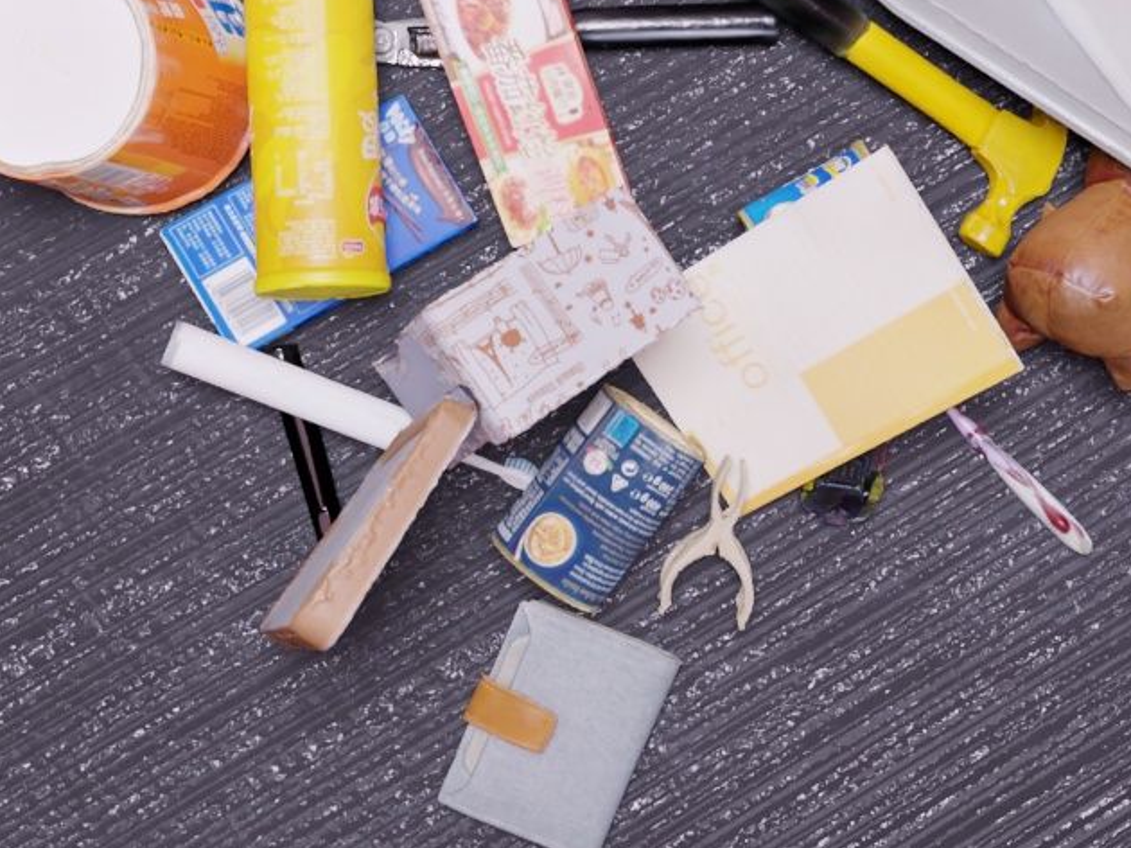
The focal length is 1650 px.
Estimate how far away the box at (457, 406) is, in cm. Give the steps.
Edges: (261, 631), (668, 253)
Actual size ≈ 28.7 cm
Size in the image = √((668 − 261)² + (631 − 253)²) = 555 px
Depth = focal length × actual size / size in the image = 1650 × 28.7 / 555 = 85.3 cm
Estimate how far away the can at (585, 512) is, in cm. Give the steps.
Edges: (659, 415), (534, 583)
Actual size ≈ 12.0 cm
Size in the image = √((659 − 534)² + (583 − 415)²) = 209 px
Depth = focal length × actual size / size in the image = 1650 × 12.0 / 209 = 94.7 cm
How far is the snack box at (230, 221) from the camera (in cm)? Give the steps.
Edges: (193, 294), (439, 151)
Actual size ≈ 16.2 cm
Size in the image = √((439 − 193)² + (294 − 151)²) = 285 px
Depth = focal length × actual size / size in the image = 1650 × 16.2 / 285 = 93.8 cm
